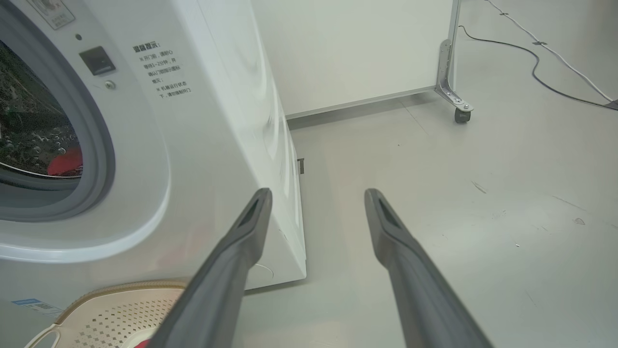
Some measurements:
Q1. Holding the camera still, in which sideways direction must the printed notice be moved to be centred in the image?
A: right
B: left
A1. A: right

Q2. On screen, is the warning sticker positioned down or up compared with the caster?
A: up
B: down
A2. B: down

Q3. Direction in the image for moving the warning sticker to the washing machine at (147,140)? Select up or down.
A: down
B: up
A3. B: up

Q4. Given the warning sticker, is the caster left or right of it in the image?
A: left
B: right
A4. B: right

